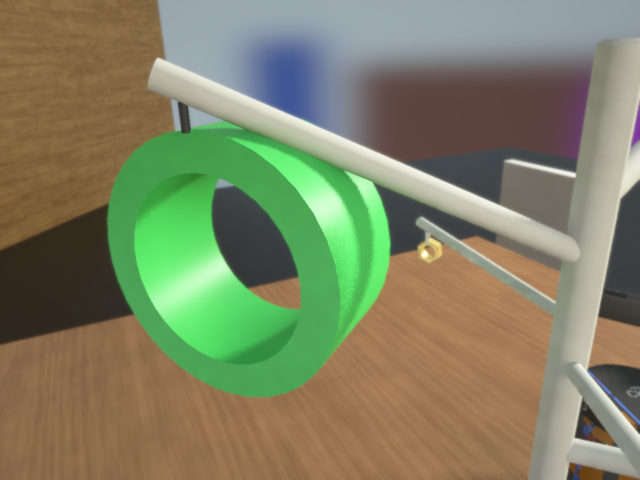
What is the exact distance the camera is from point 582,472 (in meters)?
0.352

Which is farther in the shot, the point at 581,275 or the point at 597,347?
the point at 597,347

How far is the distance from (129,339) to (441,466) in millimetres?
452

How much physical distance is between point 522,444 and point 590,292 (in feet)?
1.149

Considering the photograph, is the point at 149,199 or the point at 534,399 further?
the point at 534,399

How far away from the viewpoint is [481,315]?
2.368 feet

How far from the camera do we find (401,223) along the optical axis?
3.512 metres

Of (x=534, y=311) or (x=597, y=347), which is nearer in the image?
(x=597, y=347)

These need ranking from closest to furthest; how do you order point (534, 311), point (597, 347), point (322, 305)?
point (322, 305), point (597, 347), point (534, 311)

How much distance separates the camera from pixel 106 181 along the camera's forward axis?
4.216 m

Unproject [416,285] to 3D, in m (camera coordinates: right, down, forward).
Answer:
(0.162, 0.076, 0.821)

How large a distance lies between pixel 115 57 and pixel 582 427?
466.5 centimetres

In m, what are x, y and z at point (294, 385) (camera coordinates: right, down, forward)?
(-0.009, 0.054, 0.180)

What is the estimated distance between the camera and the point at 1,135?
3.217 m

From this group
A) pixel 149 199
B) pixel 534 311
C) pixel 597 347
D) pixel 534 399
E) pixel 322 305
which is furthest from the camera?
pixel 534 311

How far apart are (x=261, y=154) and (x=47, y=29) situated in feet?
13.634

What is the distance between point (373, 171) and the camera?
0.565ft

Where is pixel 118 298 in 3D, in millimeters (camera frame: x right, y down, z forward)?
(-1047, 304, 2543)

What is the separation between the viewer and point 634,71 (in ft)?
0.554

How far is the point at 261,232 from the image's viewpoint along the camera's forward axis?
3.426 metres

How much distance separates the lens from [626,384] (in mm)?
358

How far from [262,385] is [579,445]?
0.155 meters

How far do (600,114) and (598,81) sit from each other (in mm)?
12
